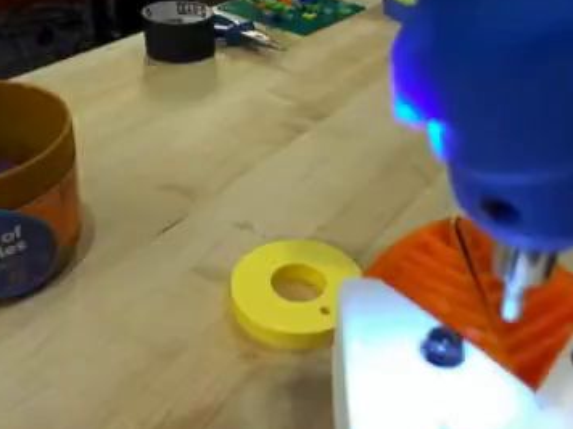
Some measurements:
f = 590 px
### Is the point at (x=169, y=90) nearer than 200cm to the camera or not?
yes

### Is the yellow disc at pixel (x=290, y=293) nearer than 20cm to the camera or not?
no

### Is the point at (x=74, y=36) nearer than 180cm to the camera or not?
no

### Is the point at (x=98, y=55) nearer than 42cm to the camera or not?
no

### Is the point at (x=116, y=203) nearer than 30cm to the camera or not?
no

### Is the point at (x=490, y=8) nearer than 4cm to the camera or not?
no

